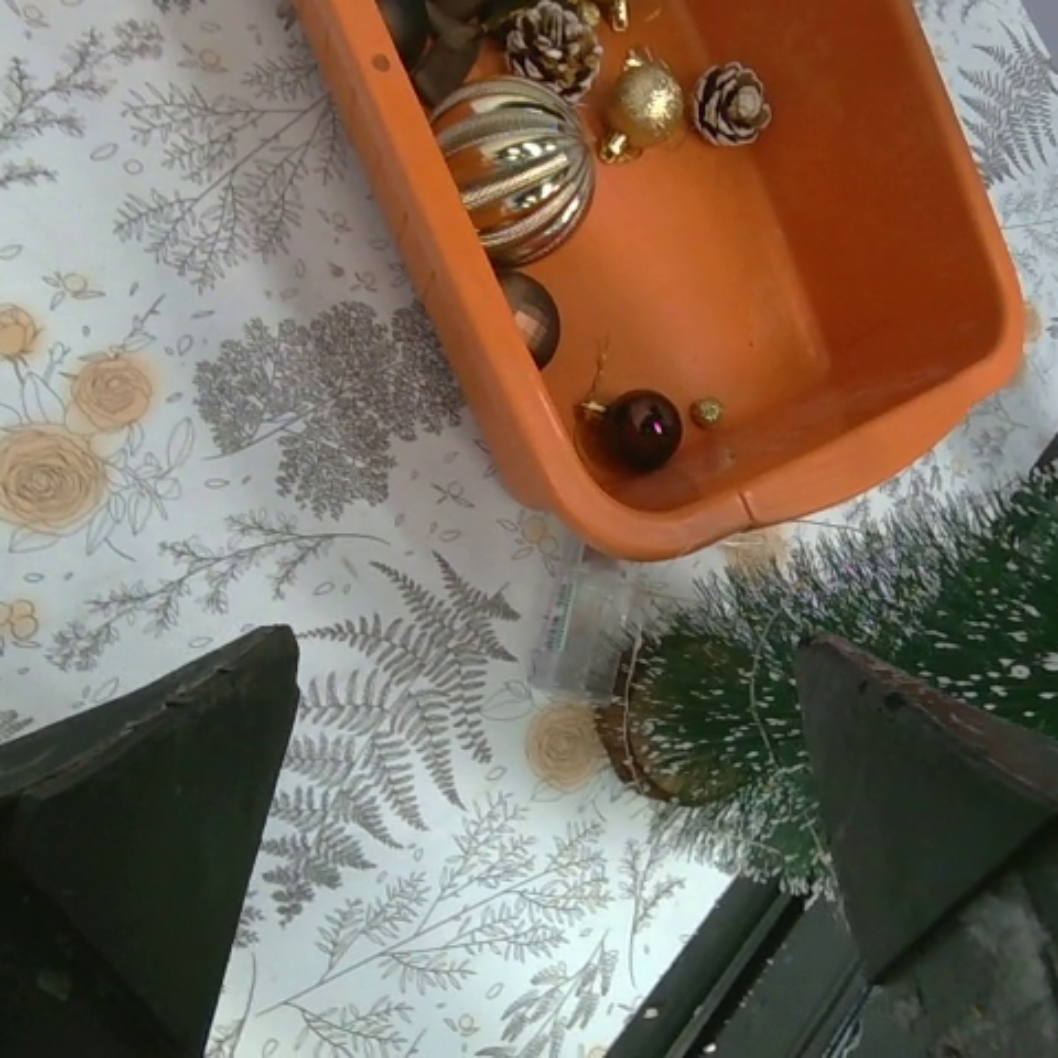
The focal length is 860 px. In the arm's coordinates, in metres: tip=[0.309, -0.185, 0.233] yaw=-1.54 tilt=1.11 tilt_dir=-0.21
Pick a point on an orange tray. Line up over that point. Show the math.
Orange tray: pixel (810, 276)
Going straight down, the gripper lands at: (304, 678)
Error right in the picture ≈ 0.254 m
Error up in the picture ≈ 0.224 m
Picture right, in the arm's axes = (cos(yaw), sin(yaw)) = (cos(-1.54), sin(-1.54)) = (0.031, -1.000)
Picture up, in the arm's axes = (-sin(yaw), cos(yaw)) = (1.000, 0.031)
Move = error right × picture right + error up × picture up = 0.254 × (0.031, -1.000) + 0.224 × (1.000, 0.031) = (0.232, -0.247) m
Goal = tip + move = (0.309, -0.185) + (0.232, -0.247) = (0.541, -0.432) m
Distance to move = √(0.232² + (-0.247)²) = 0.339 m
Lined up already (within 0.02 m)? 0.339 ≥ 0.02, so no
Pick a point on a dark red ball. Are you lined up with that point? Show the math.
Dark red ball: pixel (640, 424)
Going straight down, the gripper lands at: (304, 678)
Error right in the picture ≈ 0.134 m
Error up in the picture ≈ 0.116 m
Picture right, in the arm's axes = (cos(yaw), sin(yaw)) = (cos(-1.54), sin(-1.54)) = (0.031, -1.000)
Picture up, in the arm's axes = (-sin(yaw), cos(yaw)) = (1.000, 0.031)
Move = error right × picture right + error up × picture up = 0.134 × (0.031, -1.000) + 0.116 × (1.000, 0.031) = (0.120, -0.130) m
Goal = tip + move = (0.309, -0.185) + (0.120, -0.130) = (0.429, -0.315) m
Distance to move = √(0.120² + (-0.130)²) = 0.177 m
Lined up (within 0.02 m)? 0.177 ≥ 0.02, so no
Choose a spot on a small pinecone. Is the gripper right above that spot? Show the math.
Small pinecone: pixel (732, 111)
Going straight down, the gripper lands at: (304, 678)
Error right in the picture ≈ 0.188 m
Error up in the picture ≈ 0.292 m
Picture right, in the arm's axes = (cos(yaw), sin(yaw)) = (cos(-1.54), sin(-1.54)) = (0.031, -1.000)
Picture up, in the arm's axes = (-sin(yaw), cos(yaw)) = (1.000, 0.031)
Move = error right × picture right + error up × picture up = 0.188 × (0.031, -1.000) + 0.292 × (1.000, 0.031) = (0.298, -0.179) m
Goal = tip + move = (0.309, -0.185) + (0.298, -0.179) = (0.607, -0.364) m
Distance to move = √(0.298² + (-0.179)²) = 0.348 m
Lined up (within 0.02 m)? 0.348 ≥ 0.02, so no
